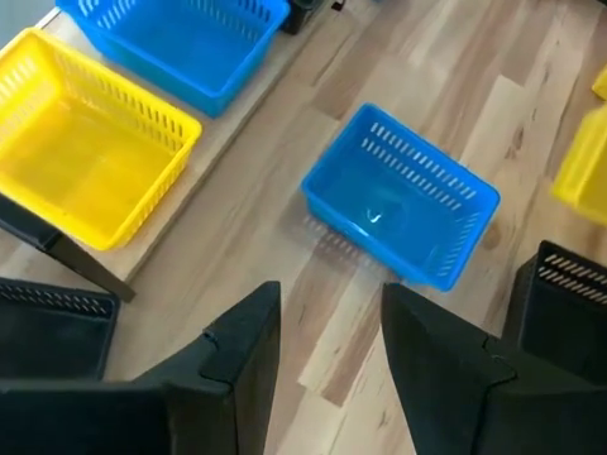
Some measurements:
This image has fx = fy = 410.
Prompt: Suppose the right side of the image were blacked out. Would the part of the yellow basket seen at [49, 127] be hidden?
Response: no

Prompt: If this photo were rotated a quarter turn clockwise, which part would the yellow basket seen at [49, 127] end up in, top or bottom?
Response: top

